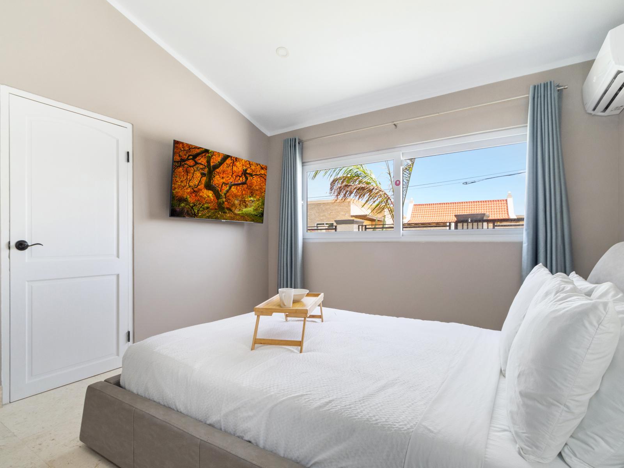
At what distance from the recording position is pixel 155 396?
4.61 ft

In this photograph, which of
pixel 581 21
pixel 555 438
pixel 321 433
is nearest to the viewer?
pixel 555 438

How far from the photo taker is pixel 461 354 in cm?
148

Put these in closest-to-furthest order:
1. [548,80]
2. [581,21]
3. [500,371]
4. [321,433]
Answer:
[321,433] < [500,371] < [581,21] < [548,80]

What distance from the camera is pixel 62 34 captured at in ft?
7.95

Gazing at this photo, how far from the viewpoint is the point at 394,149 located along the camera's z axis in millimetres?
3393

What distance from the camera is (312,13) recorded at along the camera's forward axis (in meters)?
2.43

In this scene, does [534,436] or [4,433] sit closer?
[534,436]

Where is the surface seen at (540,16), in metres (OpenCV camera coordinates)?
(1.55, -1.47, 2.24)

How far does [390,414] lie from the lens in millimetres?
990

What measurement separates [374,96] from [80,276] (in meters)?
3.09

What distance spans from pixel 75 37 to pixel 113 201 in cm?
124

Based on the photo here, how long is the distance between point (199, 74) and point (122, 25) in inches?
29.7

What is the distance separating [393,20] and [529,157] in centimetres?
150

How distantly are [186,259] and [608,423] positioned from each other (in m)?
3.16

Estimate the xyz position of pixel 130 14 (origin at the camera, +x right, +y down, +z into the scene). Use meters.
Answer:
(-1.53, -1.85, 2.79)

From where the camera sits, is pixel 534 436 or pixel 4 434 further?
pixel 4 434

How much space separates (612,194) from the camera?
2.46m

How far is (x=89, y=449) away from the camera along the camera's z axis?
1662 mm

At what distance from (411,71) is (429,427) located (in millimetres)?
2904

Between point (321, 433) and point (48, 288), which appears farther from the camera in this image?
point (48, 288)

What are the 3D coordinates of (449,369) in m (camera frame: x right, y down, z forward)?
(0.54, 0.54, 1.31)

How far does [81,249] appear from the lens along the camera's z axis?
8.32ft
